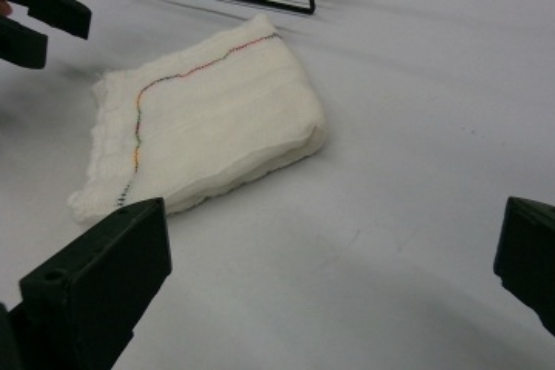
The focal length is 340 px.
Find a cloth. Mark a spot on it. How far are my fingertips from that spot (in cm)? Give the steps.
Where the fingertips would meet: at (326, 204), depth ~ 11.2 cm
Cloth: at (210, 117), depth ~ 18.8 cm
Ahead = object depth - fingertip depth = 18.8 - 11.2 = 7.6 cm
Right of the fingertips ~ -5.9 cm
Down from the fingertips ~ -4.4 cm
Straight-line distance = sqrt(ahead**2 + right**2 + down**2) = sqrt(7.6**2 + (-5.9)**2 + (-4.4)**2) = 10.6 cm
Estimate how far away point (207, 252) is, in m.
0.156
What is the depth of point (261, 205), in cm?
16.7
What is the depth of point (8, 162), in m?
0.233
